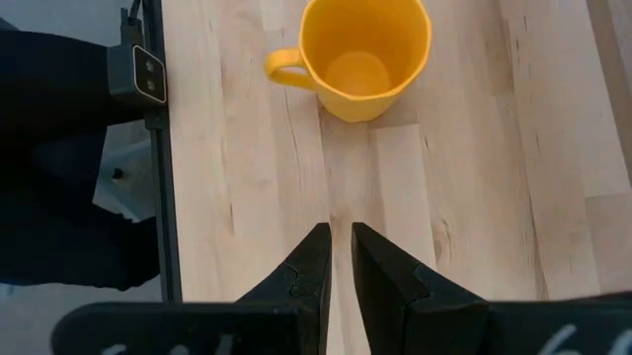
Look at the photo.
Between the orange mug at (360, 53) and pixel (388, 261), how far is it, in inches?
approximately 10.5 in
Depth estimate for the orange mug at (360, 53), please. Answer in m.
approximately 0.302 m
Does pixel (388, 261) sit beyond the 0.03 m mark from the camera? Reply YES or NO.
YES
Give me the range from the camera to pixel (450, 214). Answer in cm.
approximately 29.5 cm
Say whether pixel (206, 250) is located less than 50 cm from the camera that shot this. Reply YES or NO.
YES
